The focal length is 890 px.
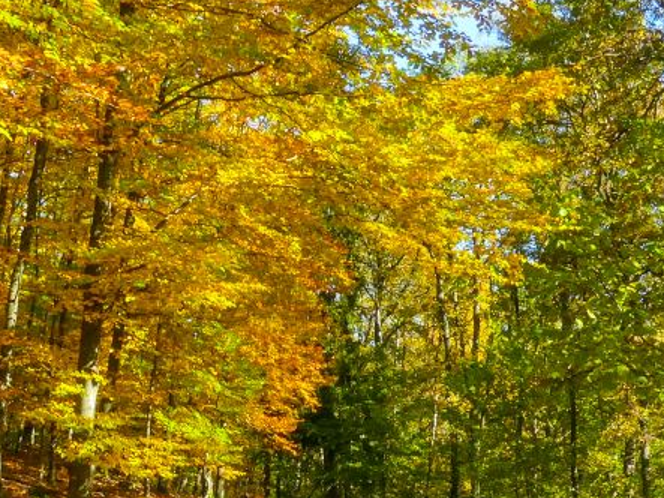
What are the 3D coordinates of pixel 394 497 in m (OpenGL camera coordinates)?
(3.49, -13.90, -49.53)

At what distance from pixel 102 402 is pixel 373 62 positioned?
9.63 m

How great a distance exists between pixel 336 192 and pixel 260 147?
4.63ft

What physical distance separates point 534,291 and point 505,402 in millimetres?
22662

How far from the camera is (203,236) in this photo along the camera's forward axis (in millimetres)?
12671

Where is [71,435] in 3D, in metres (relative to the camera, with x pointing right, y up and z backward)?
(-3.89, -2.78, -13.02)

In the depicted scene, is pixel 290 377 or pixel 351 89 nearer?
pixel 351 89

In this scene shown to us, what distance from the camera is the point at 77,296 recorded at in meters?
12.9

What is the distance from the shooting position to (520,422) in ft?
108

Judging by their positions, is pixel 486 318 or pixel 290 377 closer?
pixel 290 377

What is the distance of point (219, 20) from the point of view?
1146 cm

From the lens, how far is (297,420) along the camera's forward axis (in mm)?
26563

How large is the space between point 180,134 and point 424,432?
106 ft

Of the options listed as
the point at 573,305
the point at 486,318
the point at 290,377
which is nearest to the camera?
the point at 573,305

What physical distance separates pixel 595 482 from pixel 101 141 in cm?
1667

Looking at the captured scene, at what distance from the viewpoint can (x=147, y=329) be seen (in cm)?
1440

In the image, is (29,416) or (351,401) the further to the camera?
(351,401)

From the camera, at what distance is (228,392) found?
54.9 feet

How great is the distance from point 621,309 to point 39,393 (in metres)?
10.8

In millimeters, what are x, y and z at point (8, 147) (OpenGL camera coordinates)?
(-6680, 2075, -18168)

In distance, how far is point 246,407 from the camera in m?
19.3

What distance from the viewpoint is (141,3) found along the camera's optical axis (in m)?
12.4

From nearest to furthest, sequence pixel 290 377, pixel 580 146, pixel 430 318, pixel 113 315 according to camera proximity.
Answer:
1. pixel 113 315
2. pixel 580 146
3. pixel 290 377
4. pixel 430 318
